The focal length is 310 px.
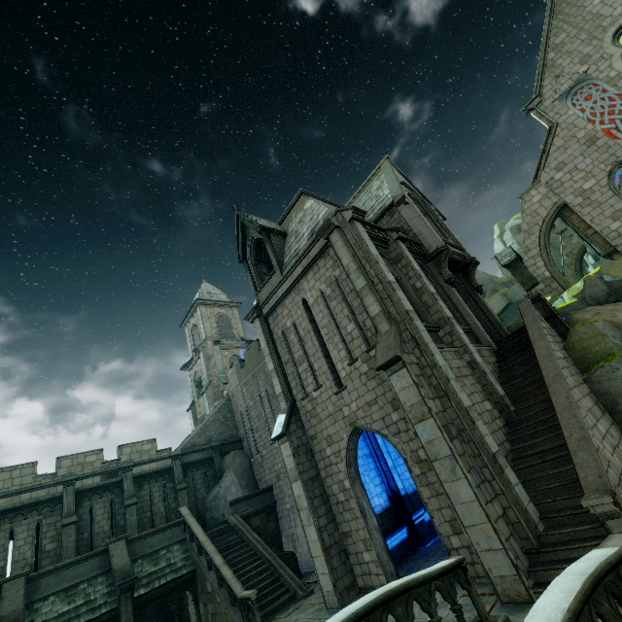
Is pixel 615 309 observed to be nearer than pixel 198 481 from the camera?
Yes

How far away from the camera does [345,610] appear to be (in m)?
4.84

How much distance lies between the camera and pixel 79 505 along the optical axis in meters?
17.1

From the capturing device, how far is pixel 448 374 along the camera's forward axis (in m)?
9.45

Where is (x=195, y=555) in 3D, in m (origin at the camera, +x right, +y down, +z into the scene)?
(-5.64, 11.97, 15.23)

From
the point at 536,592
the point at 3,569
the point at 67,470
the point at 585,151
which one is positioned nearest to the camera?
the point at 536,592

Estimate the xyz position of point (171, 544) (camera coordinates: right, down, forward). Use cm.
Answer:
(-708, 1186, 1578)

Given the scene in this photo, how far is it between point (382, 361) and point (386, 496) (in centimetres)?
859

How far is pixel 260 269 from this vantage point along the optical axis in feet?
61.9

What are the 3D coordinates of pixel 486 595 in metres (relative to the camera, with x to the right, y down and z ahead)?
(4.38, 7.09, 7.76)

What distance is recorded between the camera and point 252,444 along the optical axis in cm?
2331

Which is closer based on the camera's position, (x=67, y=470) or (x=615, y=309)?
(x=615, y=309)

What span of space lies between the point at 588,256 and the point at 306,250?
27170 millimetres

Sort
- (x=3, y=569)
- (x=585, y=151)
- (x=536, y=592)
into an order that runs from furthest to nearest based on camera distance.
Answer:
(x=585, y=151) → (x=3, y=569) → (x=536, y=592)

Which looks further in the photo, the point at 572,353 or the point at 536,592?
the point at 572,353

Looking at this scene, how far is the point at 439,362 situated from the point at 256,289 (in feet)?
36.2

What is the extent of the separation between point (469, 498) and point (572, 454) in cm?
262

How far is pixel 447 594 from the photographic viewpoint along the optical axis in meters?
5.98

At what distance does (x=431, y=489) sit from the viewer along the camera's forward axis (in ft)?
31.3

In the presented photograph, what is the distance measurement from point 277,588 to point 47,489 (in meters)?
13.2

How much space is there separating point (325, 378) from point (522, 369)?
7.87m

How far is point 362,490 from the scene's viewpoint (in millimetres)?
11789

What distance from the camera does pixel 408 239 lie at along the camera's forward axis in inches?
651
